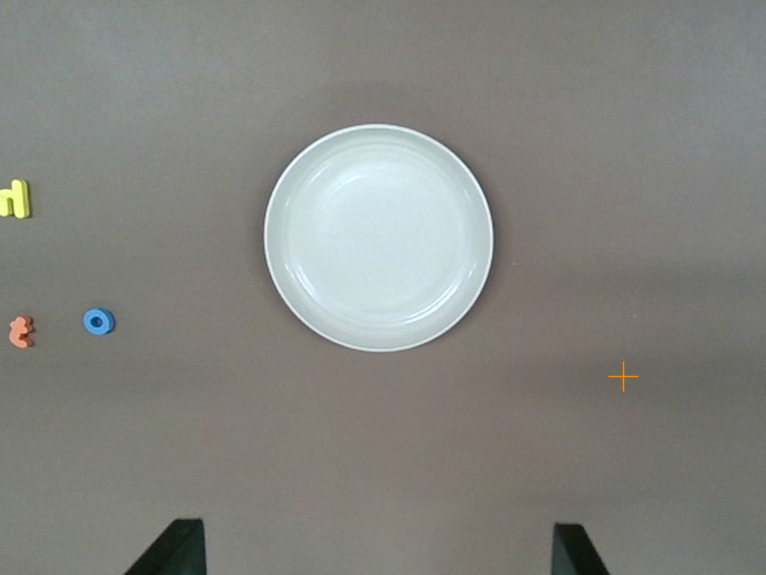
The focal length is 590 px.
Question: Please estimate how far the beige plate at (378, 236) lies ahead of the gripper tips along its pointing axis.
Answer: 38.4 centimetres

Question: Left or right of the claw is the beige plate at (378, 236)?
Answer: left

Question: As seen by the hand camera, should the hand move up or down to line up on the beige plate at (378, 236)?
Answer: up

